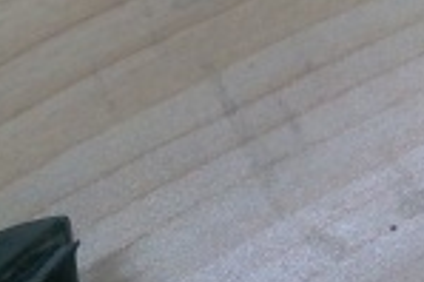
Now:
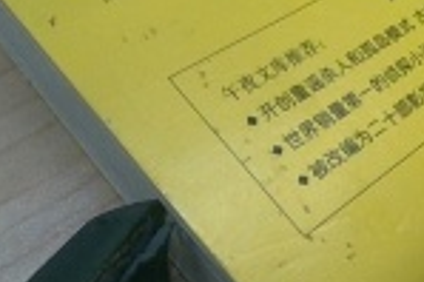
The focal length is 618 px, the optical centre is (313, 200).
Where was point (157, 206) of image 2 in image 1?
on the gripper
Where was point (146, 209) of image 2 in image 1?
on the gripper
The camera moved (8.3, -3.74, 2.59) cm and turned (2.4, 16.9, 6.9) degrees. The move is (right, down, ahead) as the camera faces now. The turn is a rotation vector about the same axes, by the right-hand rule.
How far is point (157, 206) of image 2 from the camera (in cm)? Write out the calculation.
In image 1: it moves with the camera, so can't triangulate
Estimated depth: about 9.3 cm
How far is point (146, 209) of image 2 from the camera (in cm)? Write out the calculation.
In image 1: it moves with the camera, so can't triangulate
Estimated depth: about 8.8 cm
